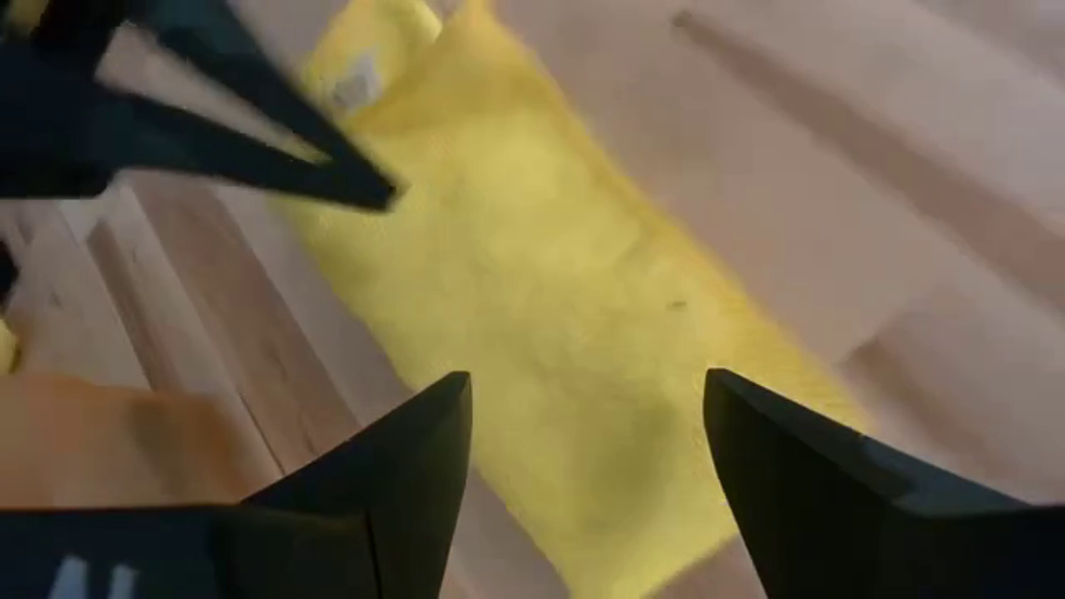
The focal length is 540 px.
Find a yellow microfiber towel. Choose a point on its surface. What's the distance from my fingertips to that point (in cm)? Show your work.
Where the fingertips would meet: at (590, 394), depth ~ 10.9 cm
Yellow microfiber towel: at (526, 280), depth ~ 18.0 cm
Ahead = object depth - fingertip depth = 18.0 - 10.9 = 7.1 cm
Right of the fingertips ~ -1.4 cm
Down from the fingertips ~ -2.6 cm
Straight-line distance = sqrt(ahead**2 + right**2 + down**2) = sqrt(7.1**2 + (-1.4)**2 + (-2.6)**2) = 7.7 cm
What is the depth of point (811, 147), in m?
0.157
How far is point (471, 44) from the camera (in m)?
0.199
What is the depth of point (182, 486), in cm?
20.1
